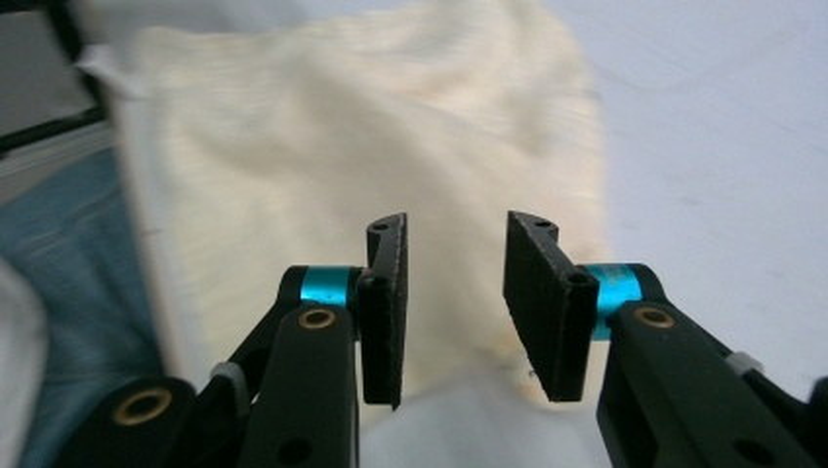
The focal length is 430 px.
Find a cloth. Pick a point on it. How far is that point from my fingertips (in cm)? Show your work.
Where the fingertips would meet: pixel (447, 258), depth ≈ 11.2 cm
Cloth: pixel (413, 110), depth ≈ 24.1 cm
Ahead = object depth - fingertip depth = 24.1 - 11.2 = 12.9 cm
Right of the fingertips ≈ -0.9 cm
Down from the fingertips ≈ -7.6 cm
Distance = √(ahead² + right² + down²) = √(12.9² + (-0.9)² + (-7.6)²) = 15.0 cm
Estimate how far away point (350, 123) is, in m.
0.238
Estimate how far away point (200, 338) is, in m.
0.172
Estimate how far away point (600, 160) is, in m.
0.209
